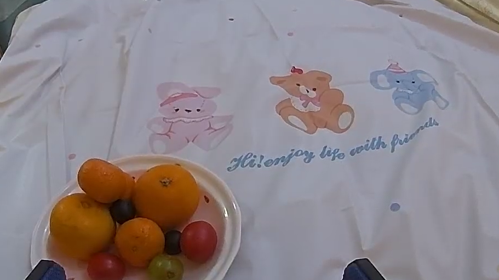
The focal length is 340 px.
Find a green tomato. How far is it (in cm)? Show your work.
Position in the image: (164, 270)
Endpoints: (147, 268), (182, 278)
Span in pixels = √((182 - 147)² + (278 - 268)²) = 36 px
Actual span ≈ 3.0 cm
Depth = focal length · actual span / span in pixels = 340 · 3.0 / 36 = 28.3 cm
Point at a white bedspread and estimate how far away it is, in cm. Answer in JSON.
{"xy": [471, 174], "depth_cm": 28.7}
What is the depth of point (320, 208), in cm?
30.6
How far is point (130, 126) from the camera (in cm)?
42.5
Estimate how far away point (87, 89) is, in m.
0.498
